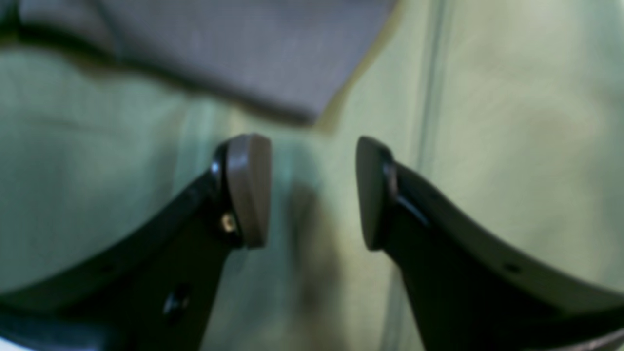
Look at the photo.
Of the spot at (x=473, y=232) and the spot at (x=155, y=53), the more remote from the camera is the spot at (x=155, y=53).
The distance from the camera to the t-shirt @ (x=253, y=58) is 147 mm.
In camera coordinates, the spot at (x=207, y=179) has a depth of 89 mm.
